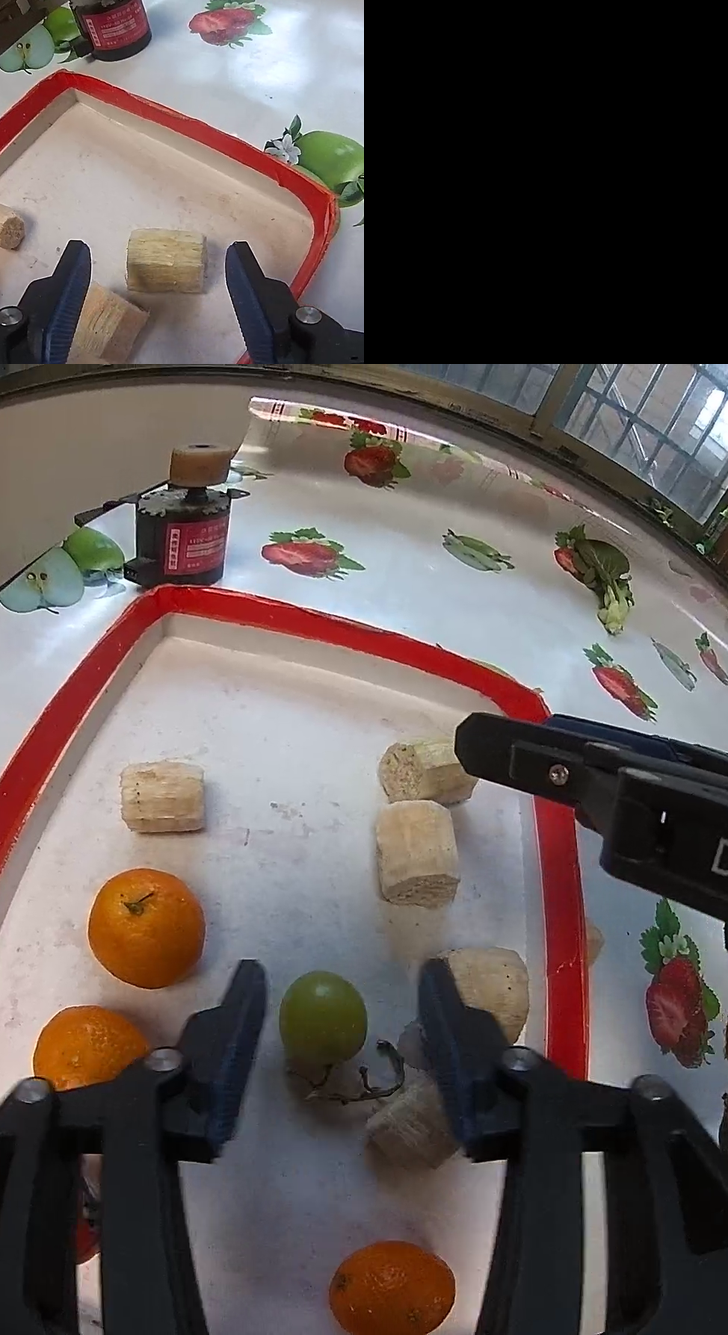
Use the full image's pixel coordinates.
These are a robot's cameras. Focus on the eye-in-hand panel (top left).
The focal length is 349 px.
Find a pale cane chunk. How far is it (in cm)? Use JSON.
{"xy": [166, 260], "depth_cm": 14.3}
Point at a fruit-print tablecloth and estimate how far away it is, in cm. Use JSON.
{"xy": [345, 64], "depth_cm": 22.3}
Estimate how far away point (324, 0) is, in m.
0.28
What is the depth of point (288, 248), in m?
0.16
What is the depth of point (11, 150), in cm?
23.4
